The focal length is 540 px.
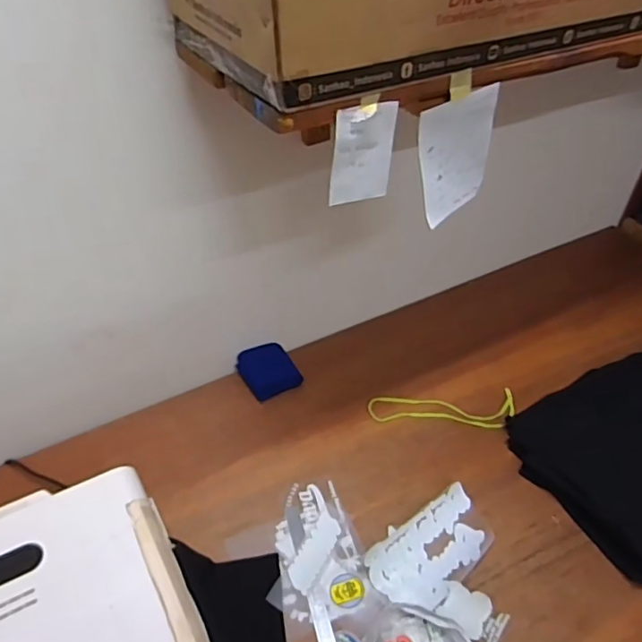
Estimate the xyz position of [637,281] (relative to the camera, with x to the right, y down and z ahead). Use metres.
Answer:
(0.812, -0.094, 1.381)

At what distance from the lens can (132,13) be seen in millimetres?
786

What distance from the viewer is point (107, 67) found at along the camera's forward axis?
815 mm

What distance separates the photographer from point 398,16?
0.553 meters

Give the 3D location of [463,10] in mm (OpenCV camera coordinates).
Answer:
(146, -311, 588)

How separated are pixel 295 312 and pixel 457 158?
25.25 inches

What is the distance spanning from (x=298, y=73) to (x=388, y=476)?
0.720m

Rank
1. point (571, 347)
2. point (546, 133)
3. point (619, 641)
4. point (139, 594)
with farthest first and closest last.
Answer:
point (546, 133), point (571, 347), point (619, 641), point (139, 594)

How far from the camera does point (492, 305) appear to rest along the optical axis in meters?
1.345

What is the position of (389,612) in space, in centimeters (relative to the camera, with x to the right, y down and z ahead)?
(10.7, 45.2, 78.6)

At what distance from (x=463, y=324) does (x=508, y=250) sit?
1.364 ft

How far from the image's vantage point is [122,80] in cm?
83.4

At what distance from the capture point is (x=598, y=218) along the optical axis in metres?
1.587

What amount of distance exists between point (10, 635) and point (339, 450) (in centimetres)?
59.4

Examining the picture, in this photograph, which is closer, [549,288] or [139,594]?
[139,594]

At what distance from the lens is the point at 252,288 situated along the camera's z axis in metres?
1.157

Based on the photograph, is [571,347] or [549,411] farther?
[571,347]

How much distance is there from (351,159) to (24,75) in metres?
0.482

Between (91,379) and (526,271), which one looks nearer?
(91,379)

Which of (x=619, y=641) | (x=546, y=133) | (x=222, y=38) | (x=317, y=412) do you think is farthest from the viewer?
(x=546, y=133)

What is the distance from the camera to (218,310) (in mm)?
1131

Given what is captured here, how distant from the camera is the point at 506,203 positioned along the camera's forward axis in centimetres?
158.4

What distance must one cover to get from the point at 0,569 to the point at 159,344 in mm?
498
